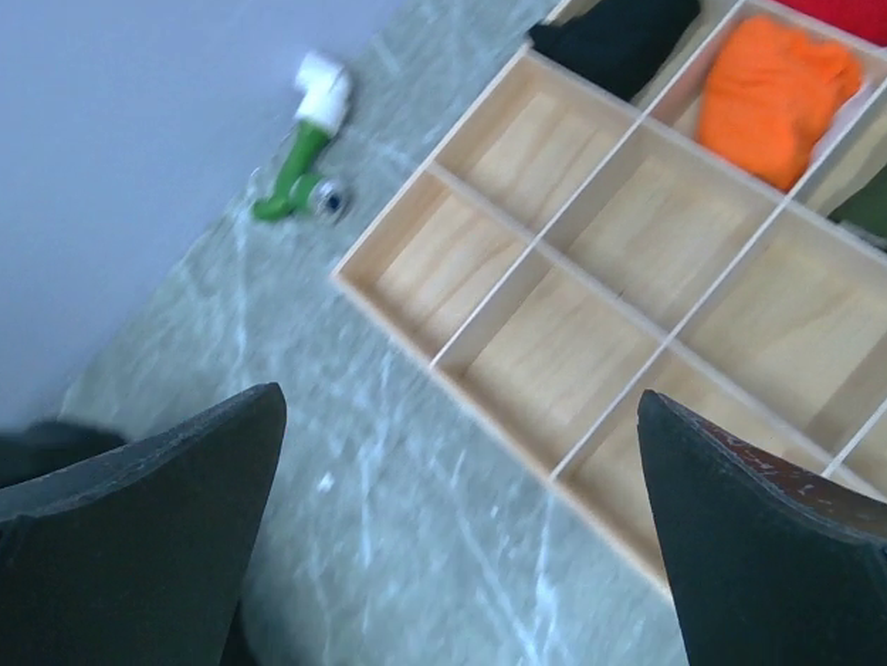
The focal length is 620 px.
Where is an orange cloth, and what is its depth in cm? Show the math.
Position in the image: (785, 77)
Opposite edges: (716, 64), (827, 127)
Apparent size = sqrt((827 - 716)^2 + (127 - 64)^2) = 128 px
Physical size ≈ 8.3 cm
Depth = focal length * physical size / apparent size = 620 * 8.3 / 128 = 40.2 cm
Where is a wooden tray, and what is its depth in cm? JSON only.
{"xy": [794, 328], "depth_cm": 39.2}
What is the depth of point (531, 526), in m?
0.413
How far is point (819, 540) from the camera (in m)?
0.068
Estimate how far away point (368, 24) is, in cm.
56.1
